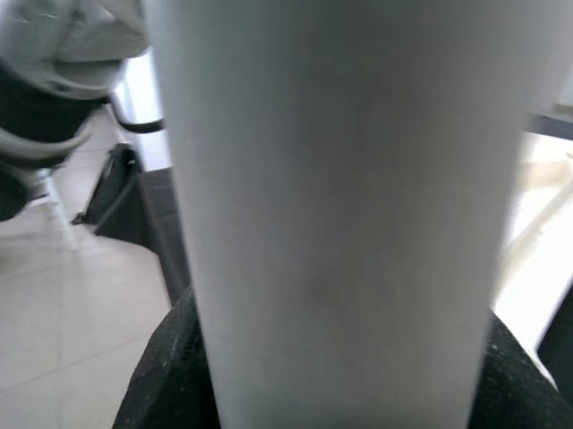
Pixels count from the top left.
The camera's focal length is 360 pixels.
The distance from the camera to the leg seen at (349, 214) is 0.05 metres.
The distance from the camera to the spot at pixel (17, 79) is 0.17 metres.
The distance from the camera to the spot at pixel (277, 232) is 0.05 metres.
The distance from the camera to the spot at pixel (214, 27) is 0.04 metres.
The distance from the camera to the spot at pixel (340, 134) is 0.04 metres.
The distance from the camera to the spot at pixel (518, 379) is 0.06 metres.
